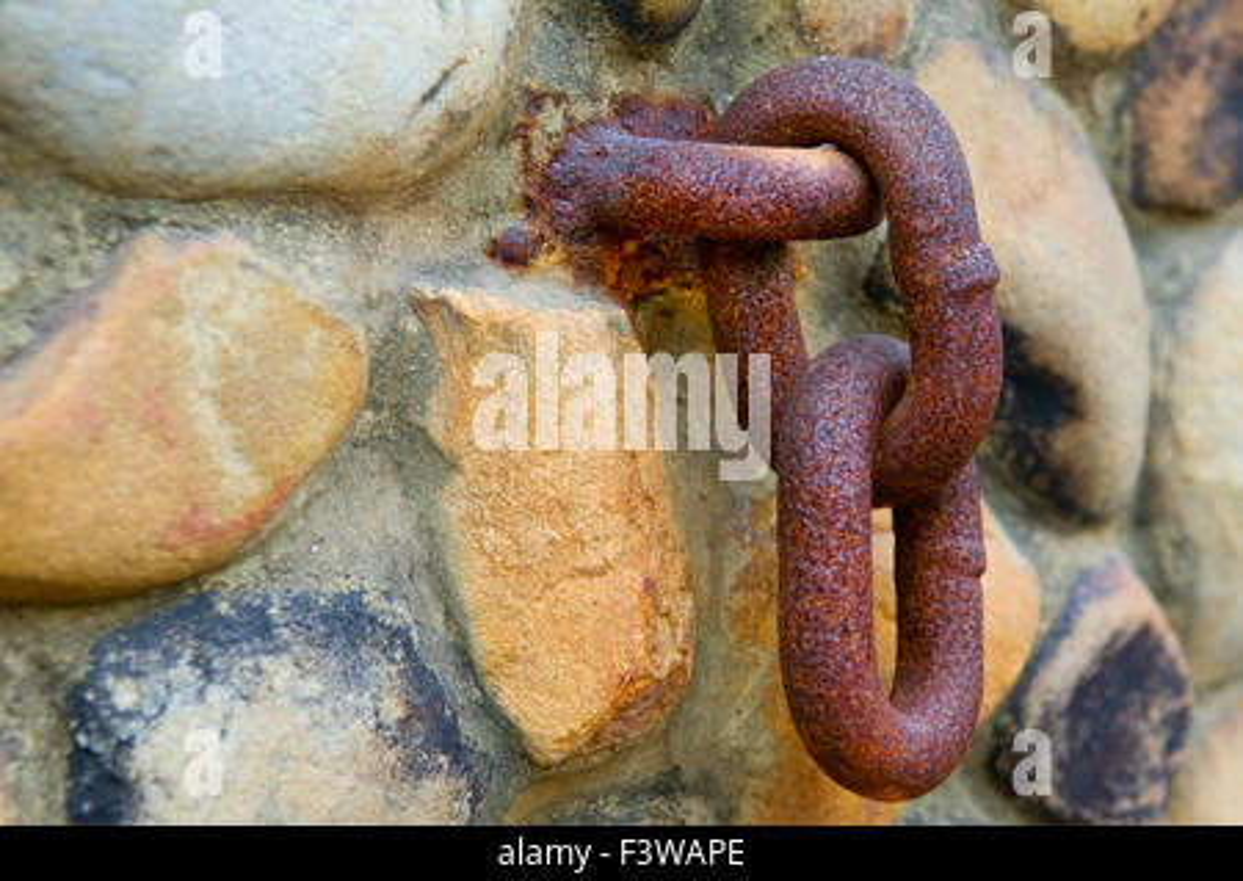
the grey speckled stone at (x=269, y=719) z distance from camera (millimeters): 496
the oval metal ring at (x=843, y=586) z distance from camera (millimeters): 509
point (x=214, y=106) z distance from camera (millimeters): 479
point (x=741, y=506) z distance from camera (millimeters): 600
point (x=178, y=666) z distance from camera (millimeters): 491
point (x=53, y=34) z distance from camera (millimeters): 459
